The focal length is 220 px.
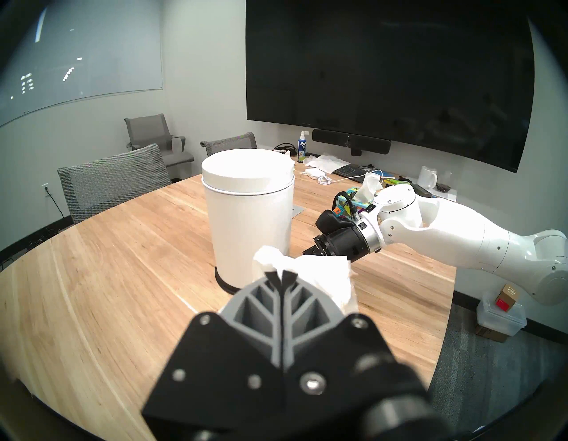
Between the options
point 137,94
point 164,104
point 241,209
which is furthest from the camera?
point 164,104

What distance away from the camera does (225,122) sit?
1882mm

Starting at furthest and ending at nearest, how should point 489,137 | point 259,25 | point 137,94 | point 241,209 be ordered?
point 137,94, point 259,25, point 489,137, point 241,209

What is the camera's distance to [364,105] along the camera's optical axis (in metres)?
1.08

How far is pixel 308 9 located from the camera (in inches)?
39.60

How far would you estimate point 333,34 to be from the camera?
39.60 inches

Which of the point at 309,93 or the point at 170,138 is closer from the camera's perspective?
the point at 309,93

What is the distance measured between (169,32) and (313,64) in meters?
1.84

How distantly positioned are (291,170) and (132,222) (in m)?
0.61

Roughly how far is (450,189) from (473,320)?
0.90m

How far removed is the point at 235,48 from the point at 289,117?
2.607ft

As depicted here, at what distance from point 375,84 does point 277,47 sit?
0.66 meters

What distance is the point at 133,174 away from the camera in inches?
34.93

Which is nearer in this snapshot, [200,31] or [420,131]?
[420,131]

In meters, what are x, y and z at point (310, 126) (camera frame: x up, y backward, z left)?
(0.573, -1.306, -0.173)

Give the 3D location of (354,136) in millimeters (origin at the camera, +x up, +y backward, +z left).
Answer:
(458, -1172, -403)

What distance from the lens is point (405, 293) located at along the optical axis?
1.545 feet

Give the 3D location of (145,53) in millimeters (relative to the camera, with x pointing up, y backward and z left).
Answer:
(1758, -1896, 1456)

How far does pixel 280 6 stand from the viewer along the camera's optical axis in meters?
1.07

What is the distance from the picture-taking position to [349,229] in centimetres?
39.4

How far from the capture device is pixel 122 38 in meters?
1.64

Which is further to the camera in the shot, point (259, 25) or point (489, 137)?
point (259, 25)

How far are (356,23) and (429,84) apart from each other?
18.95 inches
